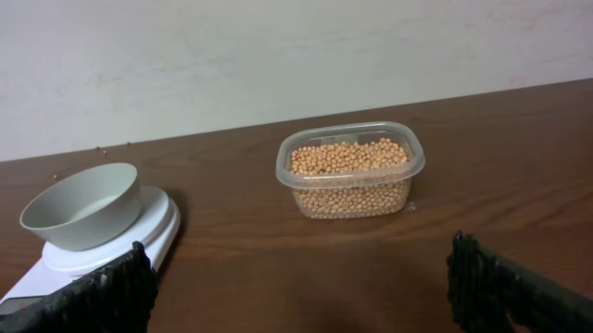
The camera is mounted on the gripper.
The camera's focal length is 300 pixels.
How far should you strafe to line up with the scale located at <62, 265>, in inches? 9.5 inches to the left
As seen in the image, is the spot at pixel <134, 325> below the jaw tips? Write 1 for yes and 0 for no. 1
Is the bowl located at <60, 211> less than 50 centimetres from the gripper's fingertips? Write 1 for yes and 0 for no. 1
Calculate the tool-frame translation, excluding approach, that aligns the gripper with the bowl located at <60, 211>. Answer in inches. 11.1 inches to the left, 5.1 inches down
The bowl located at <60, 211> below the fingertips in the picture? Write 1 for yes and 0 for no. 0
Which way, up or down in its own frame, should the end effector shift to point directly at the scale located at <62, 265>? down
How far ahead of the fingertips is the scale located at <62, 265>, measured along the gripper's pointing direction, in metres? 0.165 metres
